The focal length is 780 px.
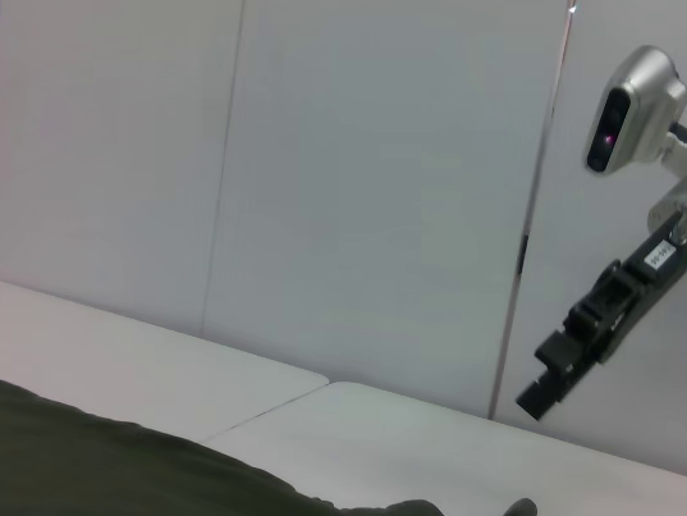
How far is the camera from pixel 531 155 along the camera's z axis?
82.4 cm

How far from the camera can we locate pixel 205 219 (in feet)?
3.214

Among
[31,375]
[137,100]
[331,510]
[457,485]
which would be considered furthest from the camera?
[137,100]

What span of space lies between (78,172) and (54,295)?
6.88 inches

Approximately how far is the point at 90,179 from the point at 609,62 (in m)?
0.660

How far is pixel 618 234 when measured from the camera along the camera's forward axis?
2.603ft

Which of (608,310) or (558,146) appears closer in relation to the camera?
(608,310)

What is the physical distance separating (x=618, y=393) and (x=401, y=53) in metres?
0.430

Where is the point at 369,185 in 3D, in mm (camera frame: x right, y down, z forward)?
(29, -84, 894)

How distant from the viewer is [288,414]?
0.756 meters

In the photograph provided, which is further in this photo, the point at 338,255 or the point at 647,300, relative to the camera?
the point at 338,255

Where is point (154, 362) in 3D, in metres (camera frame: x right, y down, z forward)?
(-0.207, 0.115, 0.850)

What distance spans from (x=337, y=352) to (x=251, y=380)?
121 millimetres

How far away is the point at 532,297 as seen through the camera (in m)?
0.829

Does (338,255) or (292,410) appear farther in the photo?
(338,255)

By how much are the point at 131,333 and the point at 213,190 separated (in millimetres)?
204

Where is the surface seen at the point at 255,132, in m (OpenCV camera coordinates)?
(-0.107, -0.152, 0.946)

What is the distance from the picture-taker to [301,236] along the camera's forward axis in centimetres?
93.0

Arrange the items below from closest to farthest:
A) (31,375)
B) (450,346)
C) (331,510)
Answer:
1. (331,510)
2. (31,375)
3. (450,346)

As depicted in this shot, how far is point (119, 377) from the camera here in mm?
783

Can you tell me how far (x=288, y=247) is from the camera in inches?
36.90

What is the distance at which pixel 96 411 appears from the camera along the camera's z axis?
0.683 meters

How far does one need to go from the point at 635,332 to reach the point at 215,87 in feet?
1.836
